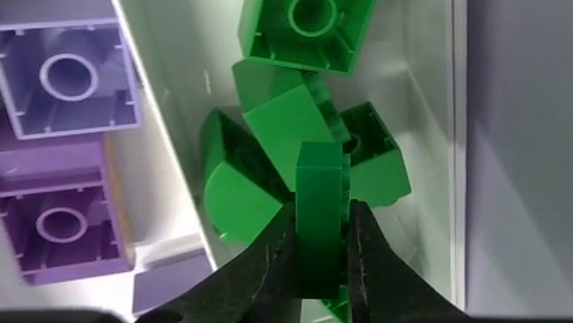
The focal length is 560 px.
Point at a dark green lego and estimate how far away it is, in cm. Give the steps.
Position in the image: (321, 178)
Edges: (322, 143), (322, 301)
Size in pixels = 301 - 143 = 158 px
Real size ≈ 3.6 cm
Distance from the camera = focal length × real size / size in pixels = 560 × 3.6 / 158 = 12.8 cm
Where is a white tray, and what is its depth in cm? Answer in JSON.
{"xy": [454, 20], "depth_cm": 14.5}
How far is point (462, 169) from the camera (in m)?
0.172
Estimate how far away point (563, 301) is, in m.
0.137
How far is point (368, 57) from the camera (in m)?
0.185
